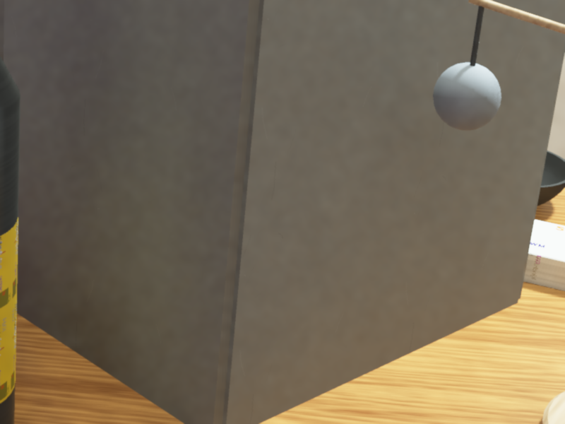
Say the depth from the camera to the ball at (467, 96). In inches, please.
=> 34.8
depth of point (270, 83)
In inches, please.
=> 33.4
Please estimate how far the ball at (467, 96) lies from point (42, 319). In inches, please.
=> 14.3
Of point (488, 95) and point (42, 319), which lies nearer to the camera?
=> point (488, 95)
